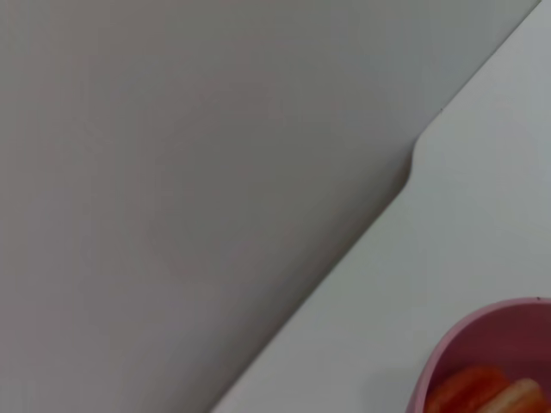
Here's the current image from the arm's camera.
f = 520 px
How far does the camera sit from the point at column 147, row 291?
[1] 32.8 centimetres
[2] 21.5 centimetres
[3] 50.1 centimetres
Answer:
1
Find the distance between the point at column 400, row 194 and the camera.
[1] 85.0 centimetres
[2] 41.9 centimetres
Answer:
2
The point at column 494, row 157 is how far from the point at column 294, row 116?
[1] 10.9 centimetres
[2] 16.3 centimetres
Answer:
2
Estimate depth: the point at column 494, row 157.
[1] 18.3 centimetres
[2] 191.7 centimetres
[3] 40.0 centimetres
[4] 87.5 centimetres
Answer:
3
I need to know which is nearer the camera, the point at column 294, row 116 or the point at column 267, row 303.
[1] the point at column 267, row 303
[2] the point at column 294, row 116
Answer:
2
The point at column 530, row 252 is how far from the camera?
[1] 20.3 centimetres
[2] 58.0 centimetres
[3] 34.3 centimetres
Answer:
3
